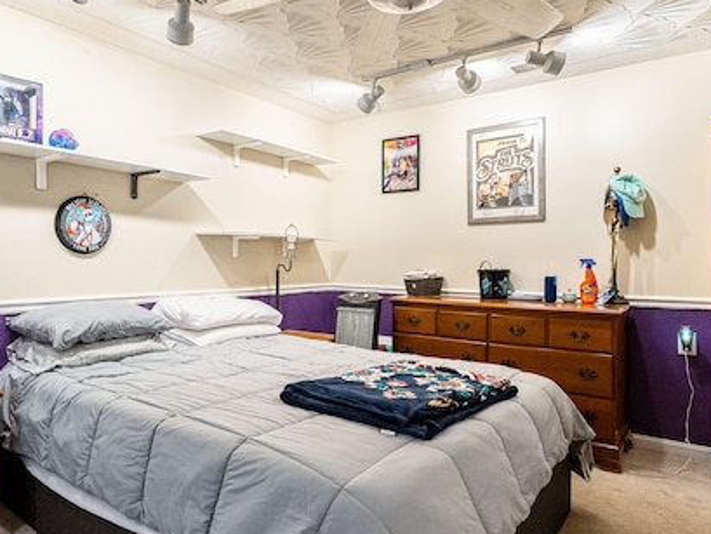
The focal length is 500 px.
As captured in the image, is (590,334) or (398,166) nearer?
(590,334)

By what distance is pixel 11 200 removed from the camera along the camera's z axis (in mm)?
2579

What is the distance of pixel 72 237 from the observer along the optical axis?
2821 mm

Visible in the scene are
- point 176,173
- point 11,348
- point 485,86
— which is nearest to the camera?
point 11,348

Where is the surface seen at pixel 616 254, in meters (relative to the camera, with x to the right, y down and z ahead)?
(1.84, -0.09, 3.69)

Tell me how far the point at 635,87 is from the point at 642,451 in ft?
8.17

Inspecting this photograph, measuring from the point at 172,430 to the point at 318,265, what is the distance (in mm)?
3291

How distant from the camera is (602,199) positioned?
3.72 meters

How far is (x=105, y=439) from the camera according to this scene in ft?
5.79

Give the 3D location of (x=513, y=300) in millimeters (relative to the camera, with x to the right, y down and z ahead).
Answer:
(1195, 251, 3909)

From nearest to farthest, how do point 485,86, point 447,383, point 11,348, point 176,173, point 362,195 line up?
point 447,383
point 11,348
point 176,173
point 485,86
point 362,195

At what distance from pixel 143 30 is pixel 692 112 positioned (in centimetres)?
356

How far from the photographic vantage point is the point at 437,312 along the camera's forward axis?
149 inches

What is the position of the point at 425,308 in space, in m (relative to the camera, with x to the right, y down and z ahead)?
(0.52, 0.32, 3.83)

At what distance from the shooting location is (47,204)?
2.74m

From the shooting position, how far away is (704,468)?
3.27m

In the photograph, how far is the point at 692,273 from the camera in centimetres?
346

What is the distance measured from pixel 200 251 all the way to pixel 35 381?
1619mm

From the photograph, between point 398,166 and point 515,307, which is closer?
point 515,307

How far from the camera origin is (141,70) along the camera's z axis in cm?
322

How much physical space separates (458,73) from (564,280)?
1718mm

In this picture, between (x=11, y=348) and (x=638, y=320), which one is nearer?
(x=11, y=348)

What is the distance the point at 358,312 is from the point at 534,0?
2391mm
